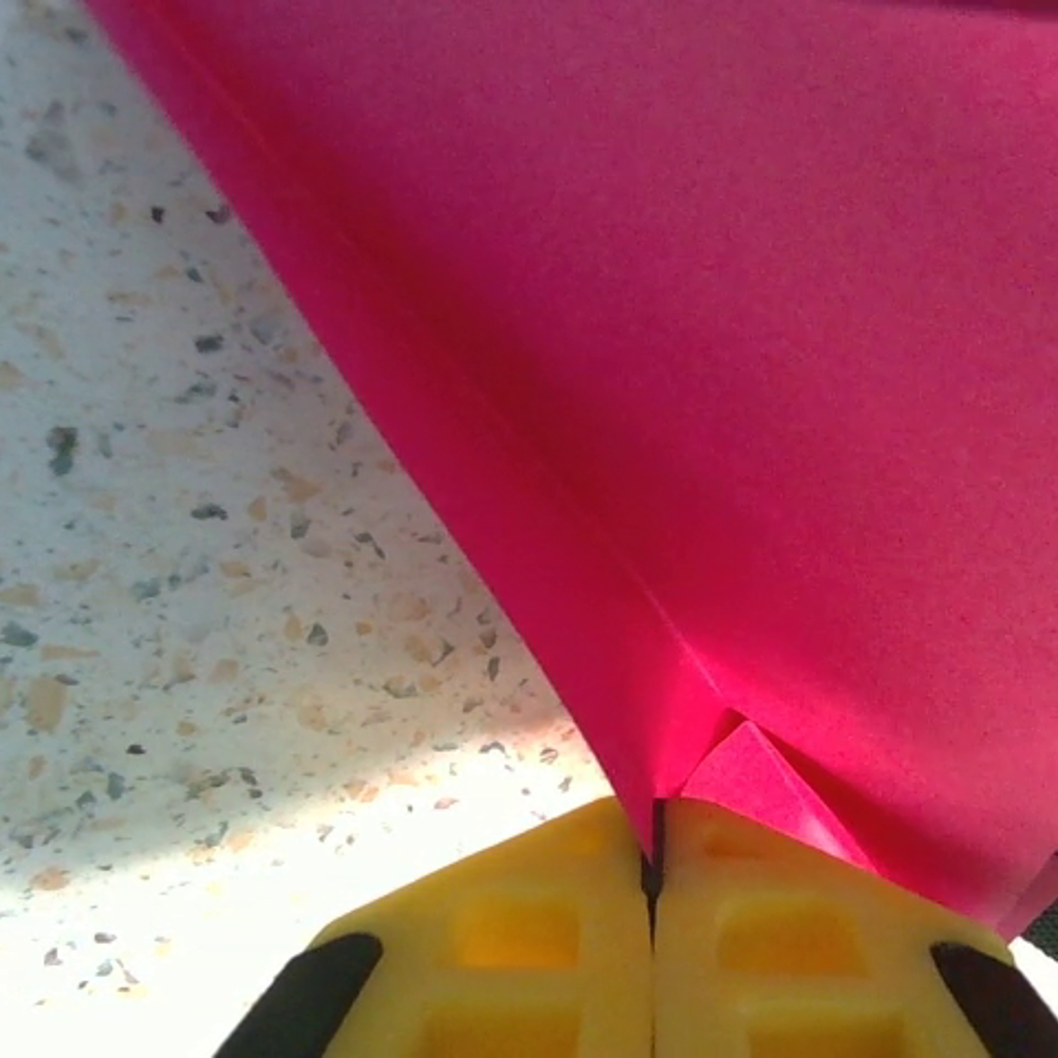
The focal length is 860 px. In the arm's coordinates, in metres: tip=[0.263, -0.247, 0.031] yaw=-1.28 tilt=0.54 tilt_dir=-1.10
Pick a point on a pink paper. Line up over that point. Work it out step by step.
Pink paper: pixel (860, 369)
Where the gripper would land: (568, 738)
Gap right in the picture ≈ 0.011 m
Gap up in the picture ≈ 0.052 m
Picture right, in the arm's axes = (cos(yaw), sin(yaw)) = (cos(-1.28), sin(-1.28)) = (0.287, -0.958)
Picture up, in the arm's axes = (-sin(yaw), cos(yaw)) = (0.958, 0.287)
Move = gap right × picture right + gap up × picture up = 0.011 × (0.287, -0.958) + 0.052 × (0.958, 0.287) = (0.053, 0.004) m
Goal = tip + move = (0.263, -0.247) + (0.053, 0.004) = (0.316, -0.243) m
Length of the move = √(0.053² + 0.004²) = 0.053 m
Already lined up (within 0.02 m)? 0.053 ≥ 0.02, so no
